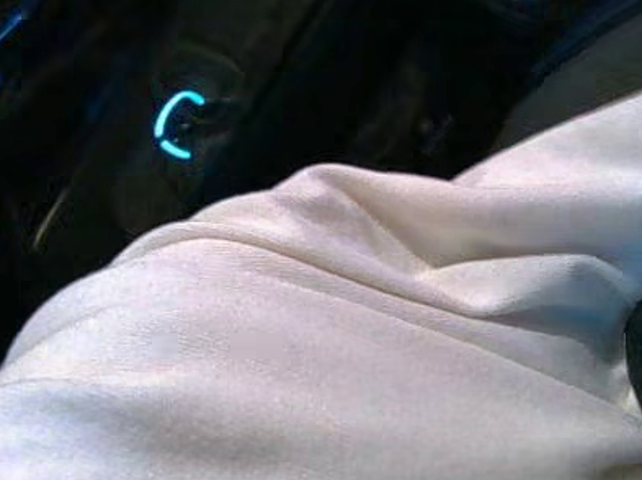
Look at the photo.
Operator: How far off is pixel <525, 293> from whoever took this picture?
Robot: Around 9.5 cm.
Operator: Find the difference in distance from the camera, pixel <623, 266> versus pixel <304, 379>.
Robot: Around 2.7 cm.
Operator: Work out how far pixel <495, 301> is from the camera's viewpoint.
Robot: Around 9.5 cm.
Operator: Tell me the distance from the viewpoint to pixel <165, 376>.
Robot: Around 6.7 cm.
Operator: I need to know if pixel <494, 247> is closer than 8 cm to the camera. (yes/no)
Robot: No.
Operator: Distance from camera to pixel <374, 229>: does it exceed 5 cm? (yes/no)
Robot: Yes.
